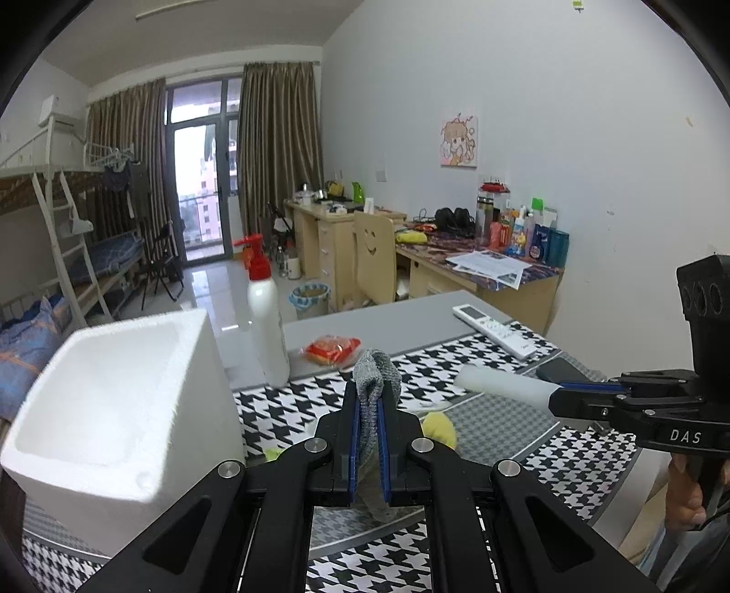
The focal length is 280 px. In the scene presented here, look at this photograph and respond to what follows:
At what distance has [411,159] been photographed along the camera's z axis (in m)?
1.712

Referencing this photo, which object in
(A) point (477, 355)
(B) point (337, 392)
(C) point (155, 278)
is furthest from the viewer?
(C) point (155, 278)

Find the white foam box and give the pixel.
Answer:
(114, 397)

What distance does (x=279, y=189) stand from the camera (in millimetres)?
3279

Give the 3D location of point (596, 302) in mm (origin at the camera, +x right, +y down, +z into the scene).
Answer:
(911, -64, 843)

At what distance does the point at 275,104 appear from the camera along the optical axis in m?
2.692

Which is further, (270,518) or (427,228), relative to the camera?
(427,228)

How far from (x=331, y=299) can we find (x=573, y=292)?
1.602 meters

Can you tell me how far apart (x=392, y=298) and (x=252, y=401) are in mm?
903

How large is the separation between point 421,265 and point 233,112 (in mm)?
3575

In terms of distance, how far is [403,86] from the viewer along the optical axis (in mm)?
1521

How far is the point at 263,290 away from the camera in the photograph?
309 mm

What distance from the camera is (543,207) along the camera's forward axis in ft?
3.177

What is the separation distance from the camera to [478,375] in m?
0.182

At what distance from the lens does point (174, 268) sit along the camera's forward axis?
2637mm

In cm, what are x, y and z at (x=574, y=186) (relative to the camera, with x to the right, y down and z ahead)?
(82.6, -52.4, 79.9)

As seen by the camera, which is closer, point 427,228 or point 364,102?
point 427,228

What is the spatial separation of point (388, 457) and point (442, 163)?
5.697 feet
